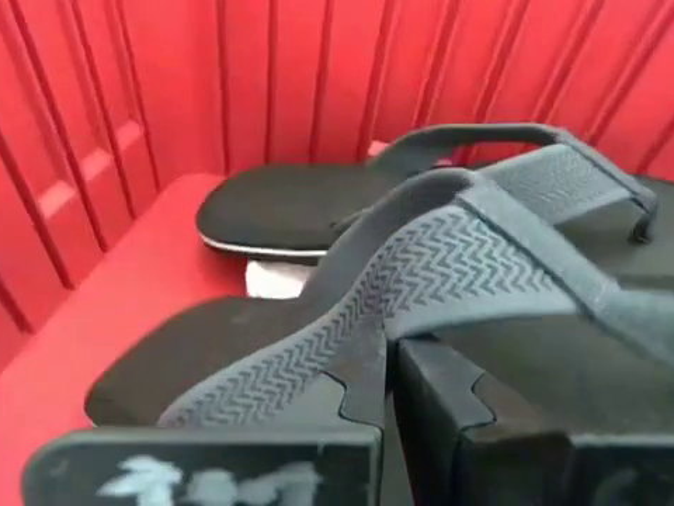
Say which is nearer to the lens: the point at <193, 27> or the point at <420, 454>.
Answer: point at <420, 454>
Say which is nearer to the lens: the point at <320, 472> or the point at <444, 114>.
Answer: point at <320, 472>
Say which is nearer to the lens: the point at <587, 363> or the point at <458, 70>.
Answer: point at <587, 363>
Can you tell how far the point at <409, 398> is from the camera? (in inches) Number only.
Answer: 3
